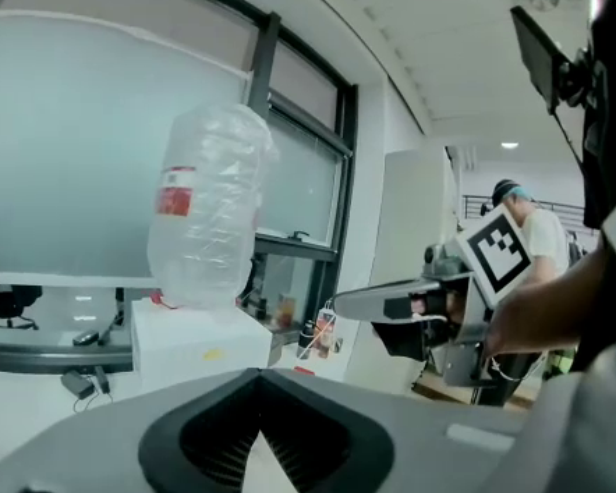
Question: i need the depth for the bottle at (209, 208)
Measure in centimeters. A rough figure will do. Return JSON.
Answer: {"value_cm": 37}

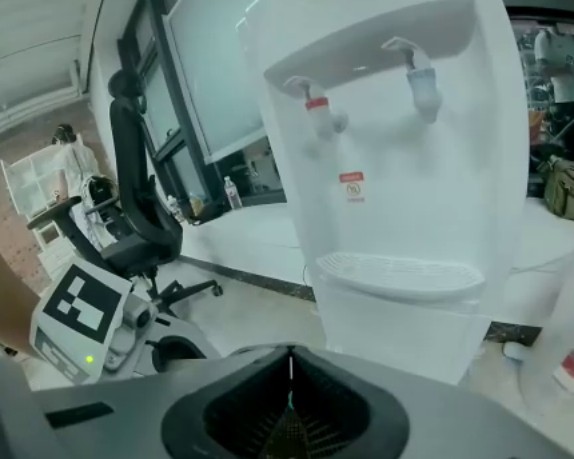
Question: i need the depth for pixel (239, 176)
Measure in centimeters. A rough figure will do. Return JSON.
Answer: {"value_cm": 143}

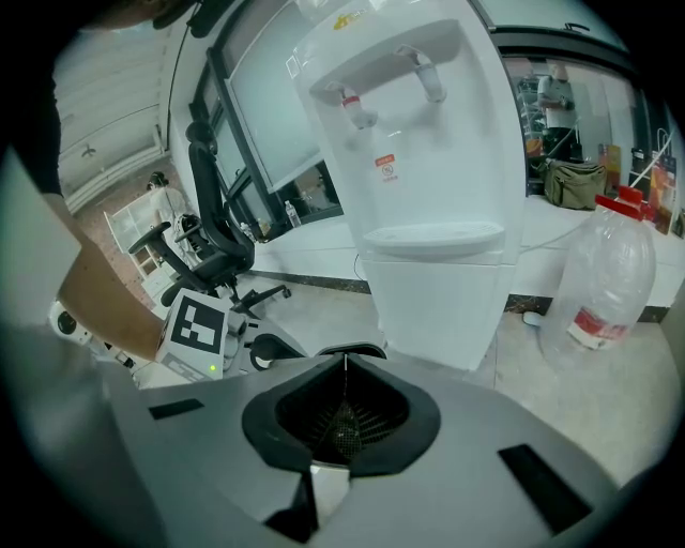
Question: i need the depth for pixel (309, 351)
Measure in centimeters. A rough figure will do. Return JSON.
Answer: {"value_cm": 72}

